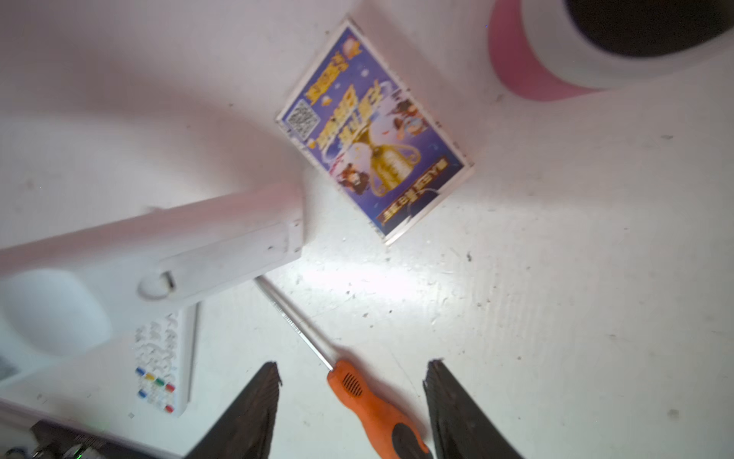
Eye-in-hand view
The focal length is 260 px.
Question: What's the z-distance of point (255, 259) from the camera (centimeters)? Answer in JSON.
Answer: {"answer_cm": 13.6}

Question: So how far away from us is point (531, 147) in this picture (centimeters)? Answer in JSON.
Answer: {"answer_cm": 13.1}

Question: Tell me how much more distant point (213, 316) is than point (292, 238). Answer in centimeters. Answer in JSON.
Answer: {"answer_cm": 7.3}

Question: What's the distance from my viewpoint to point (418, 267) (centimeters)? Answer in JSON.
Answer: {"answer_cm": 16.4}

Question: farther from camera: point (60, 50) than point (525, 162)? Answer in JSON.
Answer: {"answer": true}

